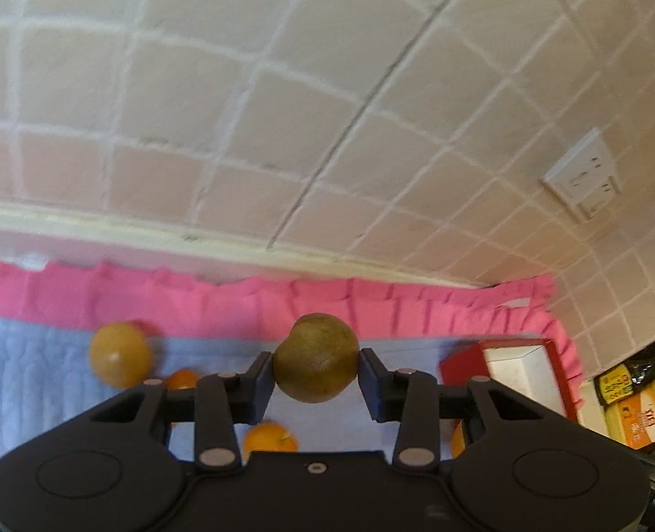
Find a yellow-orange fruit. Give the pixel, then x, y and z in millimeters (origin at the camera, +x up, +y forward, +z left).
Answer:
[120, 353], at (-53, 174, 126)

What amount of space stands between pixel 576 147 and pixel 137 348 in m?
0.401

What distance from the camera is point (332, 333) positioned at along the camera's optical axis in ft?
0.446

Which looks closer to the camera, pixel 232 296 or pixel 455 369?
pixel 232 296

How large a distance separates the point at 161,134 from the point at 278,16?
0.328ft

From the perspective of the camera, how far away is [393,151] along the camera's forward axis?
0.234m

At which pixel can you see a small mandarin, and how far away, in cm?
(183, 378), 20.3 cm

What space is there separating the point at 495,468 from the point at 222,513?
5.0 centimetres

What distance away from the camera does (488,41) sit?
0.162 meters

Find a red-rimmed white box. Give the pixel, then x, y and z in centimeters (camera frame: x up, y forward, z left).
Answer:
[516,364], at (-15.0, 45.2, -29.4)

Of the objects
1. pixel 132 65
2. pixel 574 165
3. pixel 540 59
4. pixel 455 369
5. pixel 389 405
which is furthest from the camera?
pixel 455 369

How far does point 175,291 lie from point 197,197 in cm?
7.5

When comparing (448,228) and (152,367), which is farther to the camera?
(448,228)

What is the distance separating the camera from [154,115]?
0.169 metres

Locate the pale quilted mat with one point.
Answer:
(18, 378)

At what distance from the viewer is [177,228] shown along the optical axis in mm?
254

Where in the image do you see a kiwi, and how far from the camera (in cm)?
(316,358), 12.9 cm

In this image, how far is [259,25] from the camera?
0.141 m

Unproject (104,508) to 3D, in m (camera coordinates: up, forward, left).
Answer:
(-0.041, 0.037, 0.037)

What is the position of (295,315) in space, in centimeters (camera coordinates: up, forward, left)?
(-4.4, 29.5, 2.8)

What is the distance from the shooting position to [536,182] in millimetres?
290

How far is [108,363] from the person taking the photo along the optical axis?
6.69 inches
